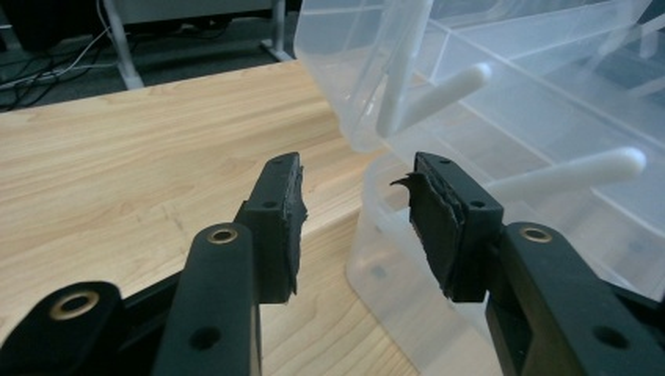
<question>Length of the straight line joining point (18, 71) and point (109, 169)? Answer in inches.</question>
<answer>67.0in</answer>
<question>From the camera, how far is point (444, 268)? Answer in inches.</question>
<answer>3.4in</answer>
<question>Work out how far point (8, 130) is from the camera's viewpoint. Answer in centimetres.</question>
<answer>33.4cm</answer>
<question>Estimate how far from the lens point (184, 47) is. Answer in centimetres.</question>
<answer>183.2cm</answer>
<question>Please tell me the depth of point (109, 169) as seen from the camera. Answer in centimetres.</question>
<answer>31.9cm</answer>
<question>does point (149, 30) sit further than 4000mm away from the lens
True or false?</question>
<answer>false</answer>
